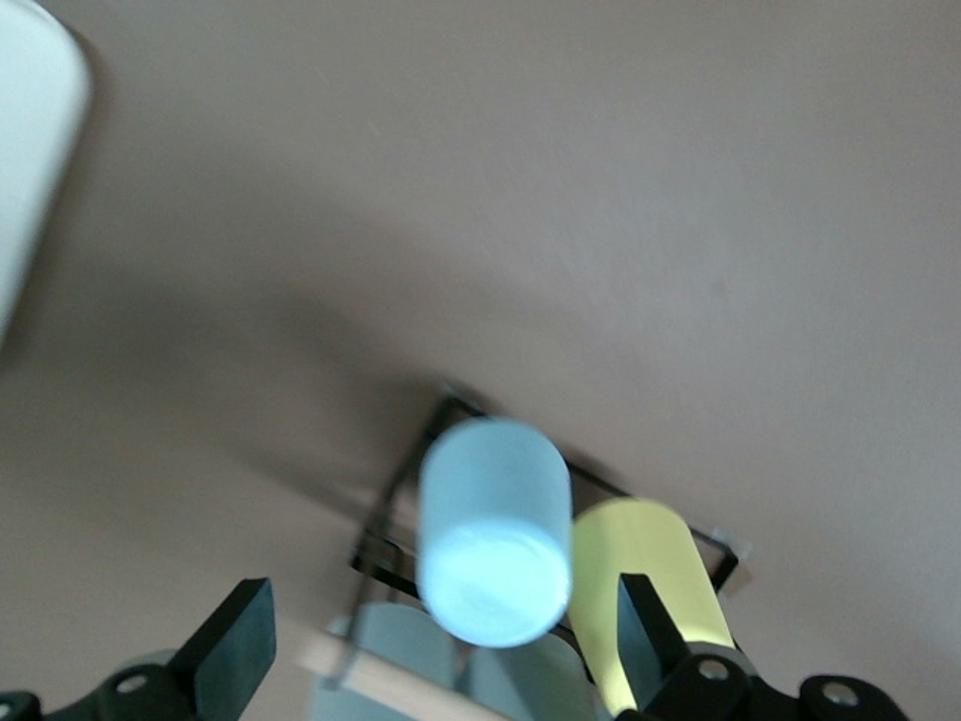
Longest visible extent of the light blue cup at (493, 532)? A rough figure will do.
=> Approx. 11cm.
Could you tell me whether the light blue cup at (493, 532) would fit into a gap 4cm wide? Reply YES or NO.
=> NO.
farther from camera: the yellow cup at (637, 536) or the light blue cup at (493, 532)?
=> The yellow cup.
